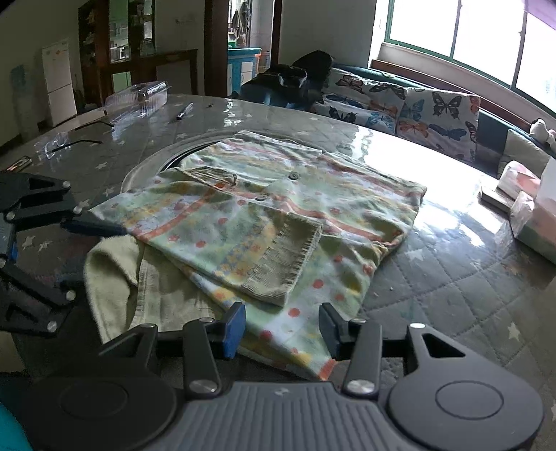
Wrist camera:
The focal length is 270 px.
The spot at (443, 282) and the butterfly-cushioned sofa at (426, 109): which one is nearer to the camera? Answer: The spot at (443, 282)
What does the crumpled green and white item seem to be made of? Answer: Soft fabric
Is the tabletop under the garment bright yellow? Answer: No, it's dark grey
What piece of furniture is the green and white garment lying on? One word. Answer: Table
